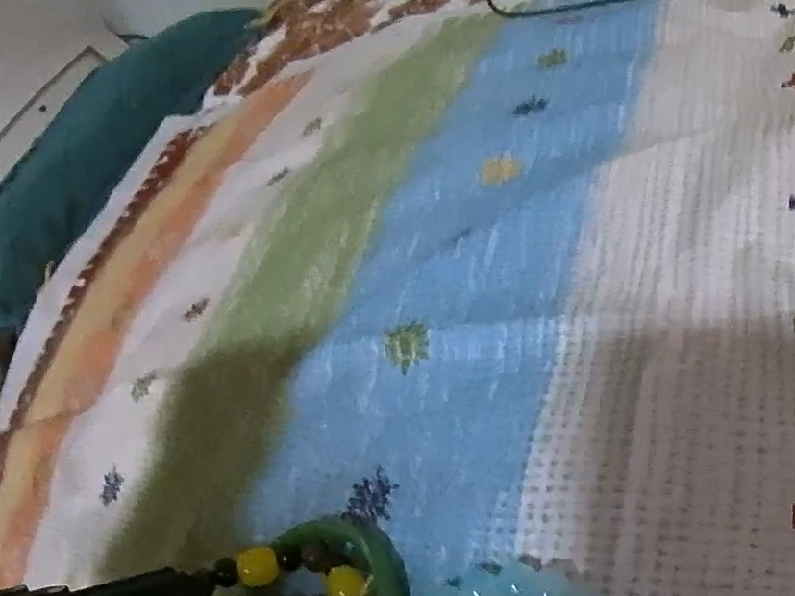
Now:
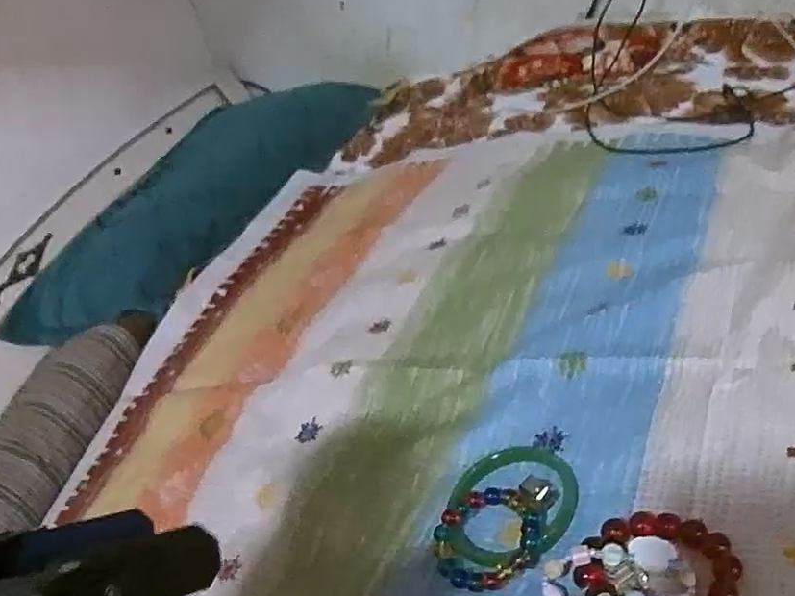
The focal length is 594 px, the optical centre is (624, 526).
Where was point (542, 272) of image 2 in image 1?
[391, 190]
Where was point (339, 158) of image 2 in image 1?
[212, 93]
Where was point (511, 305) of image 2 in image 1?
[343, 249]
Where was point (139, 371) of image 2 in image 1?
[4, 398]
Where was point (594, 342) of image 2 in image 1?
[442, 301]
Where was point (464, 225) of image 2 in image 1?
[313, 143]
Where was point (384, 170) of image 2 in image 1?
[253, 96]
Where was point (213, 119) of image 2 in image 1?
[86, 84]
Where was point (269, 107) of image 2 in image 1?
[137, 54]
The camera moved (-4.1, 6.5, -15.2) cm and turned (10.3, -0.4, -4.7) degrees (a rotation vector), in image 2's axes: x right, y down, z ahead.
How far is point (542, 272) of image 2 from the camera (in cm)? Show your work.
Same point in image 1: (391, 190)
Lens distortion: too large to triangulate
Estimated depth ≈ 43.0 cm
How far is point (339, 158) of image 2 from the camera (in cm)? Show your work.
Same point in image 1: (212, 93)
Lens distortion: too large to triangulate
Estimated depth ≈ 71.6 cm
